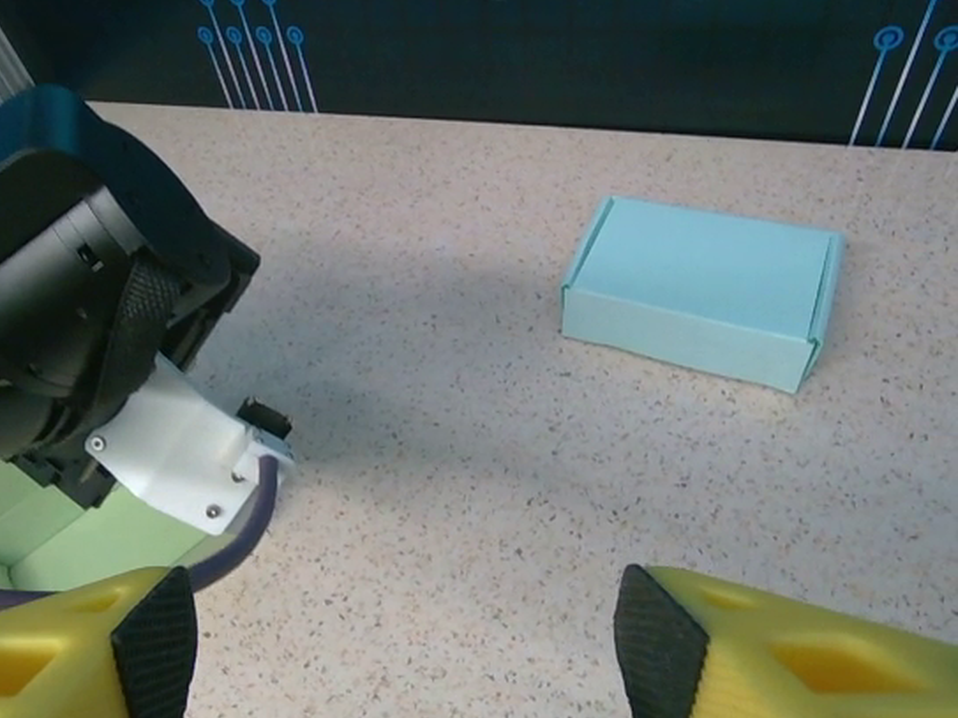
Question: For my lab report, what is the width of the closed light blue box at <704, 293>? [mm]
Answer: 155 millimeters.

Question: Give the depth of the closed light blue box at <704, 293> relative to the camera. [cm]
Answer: 42.7 centimeters.

